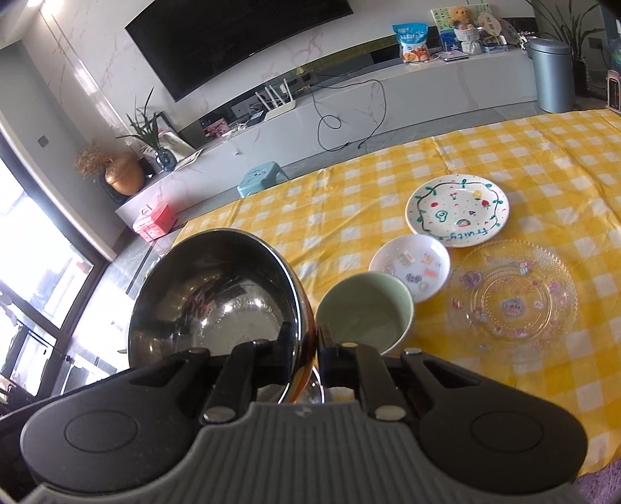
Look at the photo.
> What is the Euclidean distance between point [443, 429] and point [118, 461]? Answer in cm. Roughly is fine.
Roughly 6 centimetres
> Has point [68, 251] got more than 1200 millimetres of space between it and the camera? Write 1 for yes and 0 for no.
1
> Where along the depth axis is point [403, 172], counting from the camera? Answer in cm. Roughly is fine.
Roughly 48 centimetres
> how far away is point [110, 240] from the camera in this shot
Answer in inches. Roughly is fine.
Roughly 89 inches
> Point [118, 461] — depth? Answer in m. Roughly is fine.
Roughly 0.04 metres
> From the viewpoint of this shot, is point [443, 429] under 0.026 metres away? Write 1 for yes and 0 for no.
0
